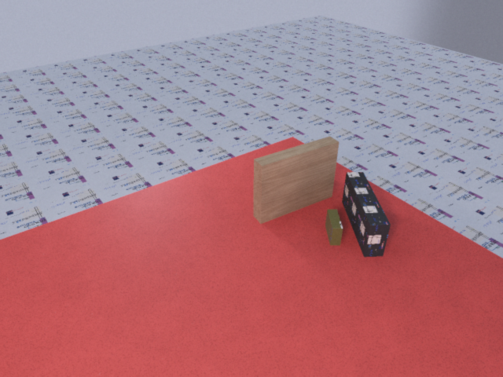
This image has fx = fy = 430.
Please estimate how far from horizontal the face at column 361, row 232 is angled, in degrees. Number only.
90
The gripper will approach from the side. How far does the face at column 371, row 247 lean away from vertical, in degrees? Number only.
0
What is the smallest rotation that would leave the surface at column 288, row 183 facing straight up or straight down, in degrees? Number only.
90
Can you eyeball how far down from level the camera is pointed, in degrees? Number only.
34
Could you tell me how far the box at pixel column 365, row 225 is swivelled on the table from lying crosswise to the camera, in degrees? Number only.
87
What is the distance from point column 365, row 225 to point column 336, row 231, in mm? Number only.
64
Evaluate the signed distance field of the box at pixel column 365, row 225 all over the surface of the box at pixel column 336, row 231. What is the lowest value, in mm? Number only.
39
